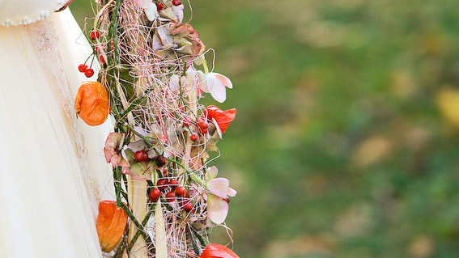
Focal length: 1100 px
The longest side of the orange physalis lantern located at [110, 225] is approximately 52 millimeters.
